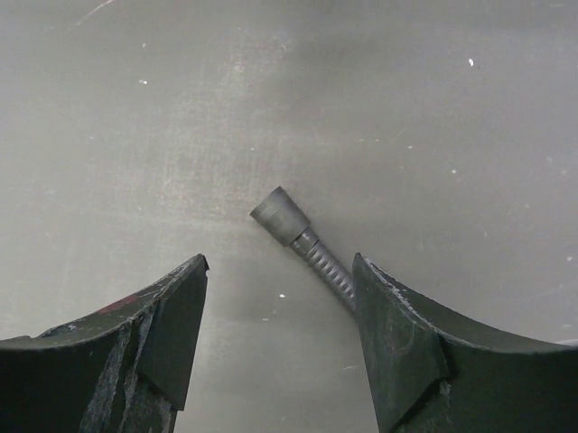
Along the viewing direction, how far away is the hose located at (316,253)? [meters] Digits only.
0.188
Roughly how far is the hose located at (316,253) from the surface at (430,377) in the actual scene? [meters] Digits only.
0.118
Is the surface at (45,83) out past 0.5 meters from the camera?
No
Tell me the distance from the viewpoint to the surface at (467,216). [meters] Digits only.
0.196
